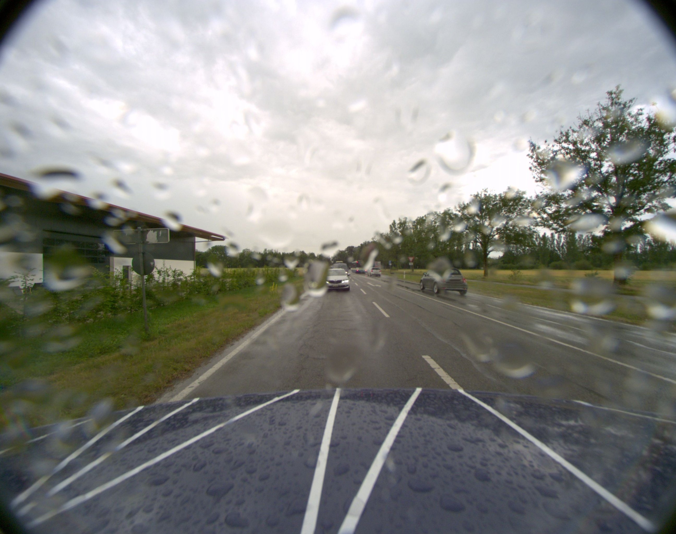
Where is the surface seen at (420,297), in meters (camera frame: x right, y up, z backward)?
(4.23, -1.42, -12.30)

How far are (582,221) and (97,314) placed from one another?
29.2 m

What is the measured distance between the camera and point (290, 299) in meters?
11.7

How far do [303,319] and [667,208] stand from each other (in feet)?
71.4

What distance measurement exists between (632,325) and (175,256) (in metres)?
42.7

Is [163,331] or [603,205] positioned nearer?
[163,331]

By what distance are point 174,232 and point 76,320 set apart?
32.9 m

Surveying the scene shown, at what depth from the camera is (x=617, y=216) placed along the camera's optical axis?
1536cm

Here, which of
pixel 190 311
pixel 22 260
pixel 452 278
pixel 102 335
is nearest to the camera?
pixel 102 335

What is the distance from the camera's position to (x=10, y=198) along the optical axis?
56.6 ft

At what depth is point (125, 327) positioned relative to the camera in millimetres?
7402

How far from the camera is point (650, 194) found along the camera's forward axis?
14707mm

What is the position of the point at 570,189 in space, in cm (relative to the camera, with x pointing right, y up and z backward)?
(1484, 516, -1523)

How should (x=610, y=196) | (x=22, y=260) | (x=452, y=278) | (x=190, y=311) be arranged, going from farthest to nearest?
(x=22, y=260)
(x=610, y=196)
(x=452, y=278)
(x=190, y=311)

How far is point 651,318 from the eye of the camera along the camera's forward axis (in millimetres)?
7826

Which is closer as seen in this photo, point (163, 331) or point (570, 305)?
point (163, 331)

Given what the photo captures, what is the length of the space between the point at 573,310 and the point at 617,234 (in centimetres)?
1155

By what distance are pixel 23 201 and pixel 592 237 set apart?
139ft

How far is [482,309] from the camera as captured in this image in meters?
9.13

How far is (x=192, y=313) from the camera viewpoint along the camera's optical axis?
391 inches

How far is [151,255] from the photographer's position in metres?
30.3

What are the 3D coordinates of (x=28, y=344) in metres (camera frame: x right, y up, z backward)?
(-7.31, -1.76, -5.58)
